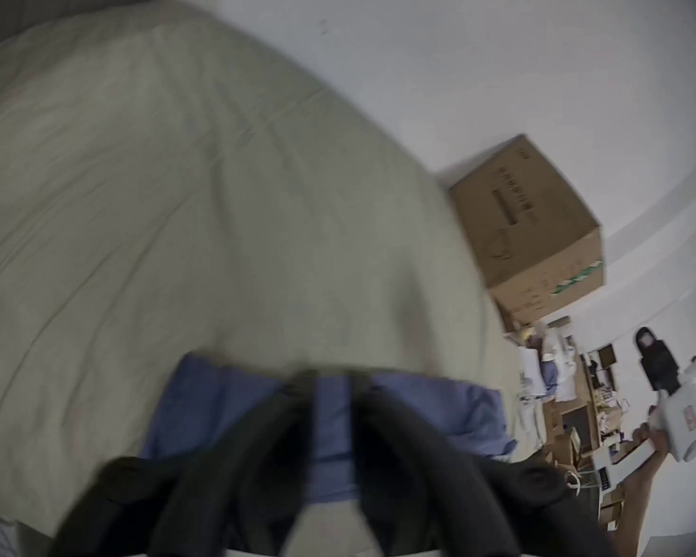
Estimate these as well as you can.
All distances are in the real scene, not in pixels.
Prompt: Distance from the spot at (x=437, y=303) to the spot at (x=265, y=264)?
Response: ~40.3 cm

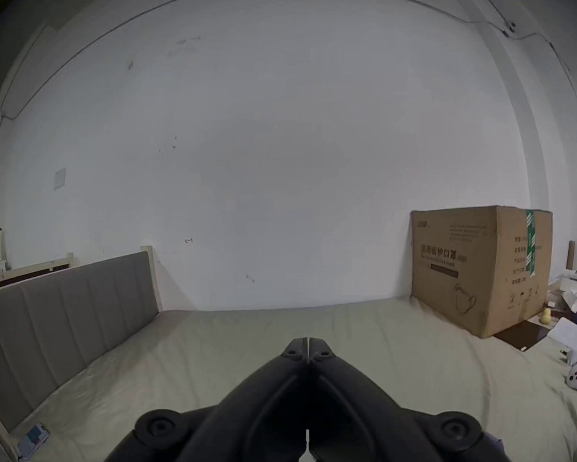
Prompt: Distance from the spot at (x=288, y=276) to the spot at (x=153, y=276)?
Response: ~80.0 cm

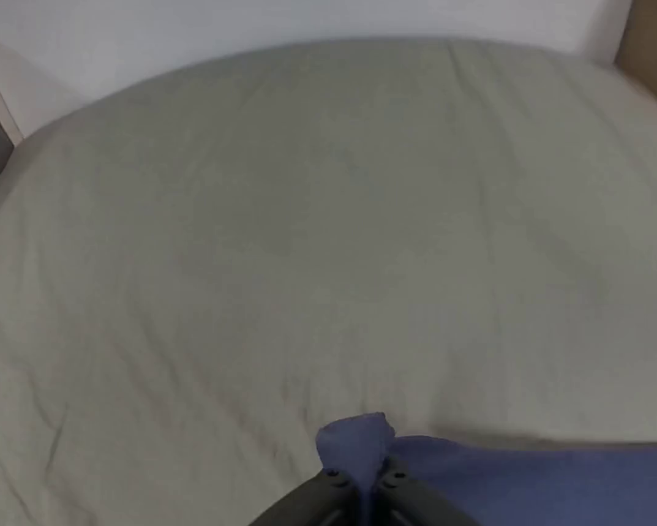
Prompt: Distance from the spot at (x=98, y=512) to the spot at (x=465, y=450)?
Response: ~21.2 cm

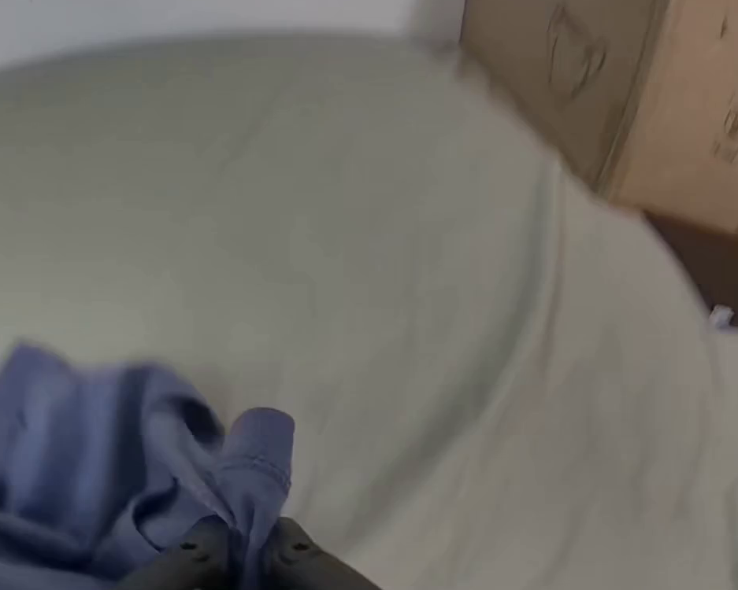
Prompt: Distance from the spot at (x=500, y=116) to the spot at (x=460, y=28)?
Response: ~44.7 cm

